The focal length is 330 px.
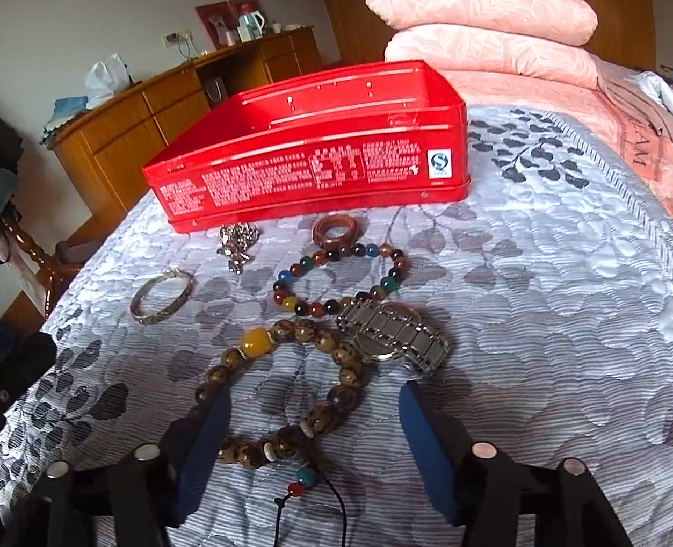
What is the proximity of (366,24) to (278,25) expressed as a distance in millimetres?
1632

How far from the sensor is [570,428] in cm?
9.6

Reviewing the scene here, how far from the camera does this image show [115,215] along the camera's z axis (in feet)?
4.599

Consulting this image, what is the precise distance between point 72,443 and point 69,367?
72 mm

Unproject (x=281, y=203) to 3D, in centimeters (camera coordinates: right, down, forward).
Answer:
(-3.9, -5.1, 23.4)

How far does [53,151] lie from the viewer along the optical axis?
122.9 cm

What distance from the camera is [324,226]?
0.714 ft

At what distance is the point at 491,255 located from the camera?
17.4cm

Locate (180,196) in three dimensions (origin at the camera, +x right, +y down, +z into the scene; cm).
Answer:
(-12.3, -6.4, 23.8)

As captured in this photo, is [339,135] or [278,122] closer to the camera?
[339,135]

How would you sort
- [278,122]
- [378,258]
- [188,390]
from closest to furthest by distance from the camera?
[188,390] < [378,258] < [278,122]

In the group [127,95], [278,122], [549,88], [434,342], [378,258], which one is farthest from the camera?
[127,95]

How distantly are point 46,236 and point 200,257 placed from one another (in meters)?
1.846

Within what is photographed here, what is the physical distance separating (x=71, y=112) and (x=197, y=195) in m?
1.685

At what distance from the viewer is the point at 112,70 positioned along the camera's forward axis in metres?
1.149

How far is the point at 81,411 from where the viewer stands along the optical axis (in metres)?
0.146

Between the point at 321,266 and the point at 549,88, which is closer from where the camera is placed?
the point at 321,266

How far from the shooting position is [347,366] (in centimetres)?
13.7

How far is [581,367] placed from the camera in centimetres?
11.3

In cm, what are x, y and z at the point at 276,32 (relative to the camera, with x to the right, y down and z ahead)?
(-42.8, -191.0, 205.9)

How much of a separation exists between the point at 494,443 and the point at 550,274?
10.0cm

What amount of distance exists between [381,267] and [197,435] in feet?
0.444
